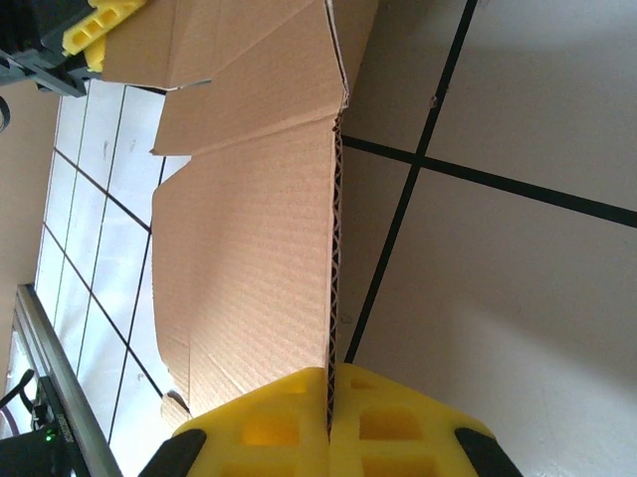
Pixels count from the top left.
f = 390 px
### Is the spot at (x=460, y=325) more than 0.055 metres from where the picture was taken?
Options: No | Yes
Yes

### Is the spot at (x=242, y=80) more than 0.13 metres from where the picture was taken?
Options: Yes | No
Yes

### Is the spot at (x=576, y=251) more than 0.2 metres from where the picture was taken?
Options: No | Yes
No

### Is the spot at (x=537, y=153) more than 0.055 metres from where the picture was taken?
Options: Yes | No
Yes

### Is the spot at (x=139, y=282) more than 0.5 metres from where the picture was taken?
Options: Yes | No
No

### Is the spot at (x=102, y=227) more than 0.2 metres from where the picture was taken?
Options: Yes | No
Yes

